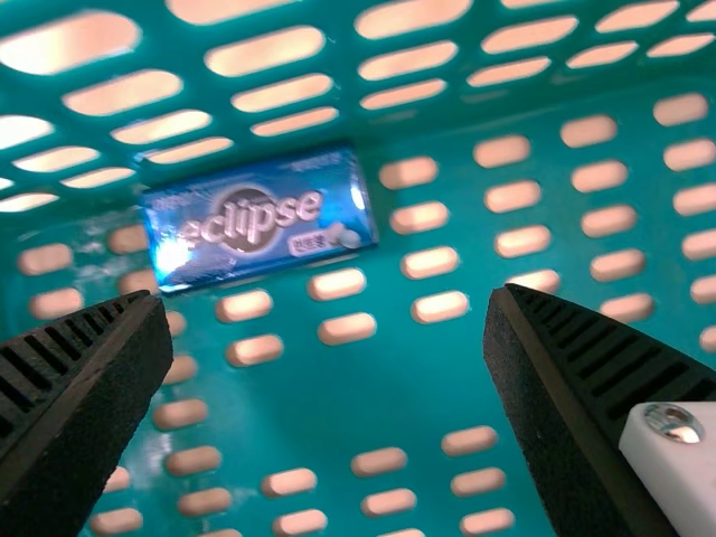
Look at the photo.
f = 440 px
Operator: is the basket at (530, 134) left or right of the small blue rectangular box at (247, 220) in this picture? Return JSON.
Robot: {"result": "right"}
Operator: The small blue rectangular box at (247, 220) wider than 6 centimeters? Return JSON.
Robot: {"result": false}
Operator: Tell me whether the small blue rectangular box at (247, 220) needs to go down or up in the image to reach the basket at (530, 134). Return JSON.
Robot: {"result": "up"}
